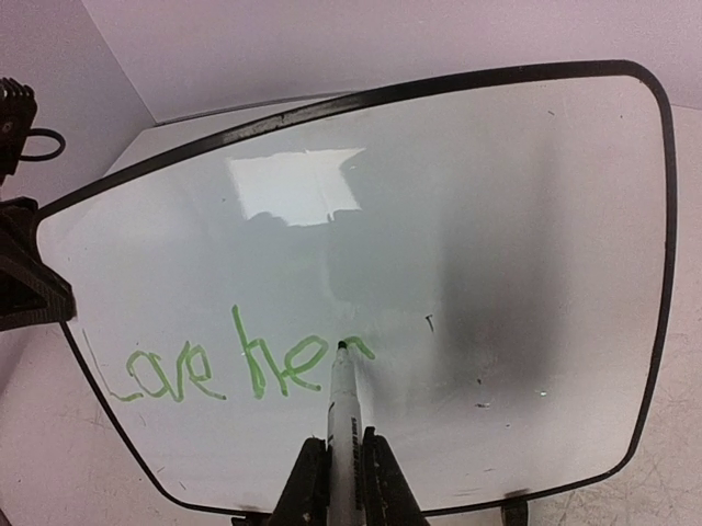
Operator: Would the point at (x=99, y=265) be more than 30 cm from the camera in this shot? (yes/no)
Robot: no
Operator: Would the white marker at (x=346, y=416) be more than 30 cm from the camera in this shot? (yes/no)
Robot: no
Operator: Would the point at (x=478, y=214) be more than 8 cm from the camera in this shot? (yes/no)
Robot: yes
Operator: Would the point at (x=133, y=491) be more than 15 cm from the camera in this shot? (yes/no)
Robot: yes
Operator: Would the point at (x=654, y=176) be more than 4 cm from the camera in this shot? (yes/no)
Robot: yes
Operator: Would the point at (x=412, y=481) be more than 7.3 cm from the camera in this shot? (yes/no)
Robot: yes
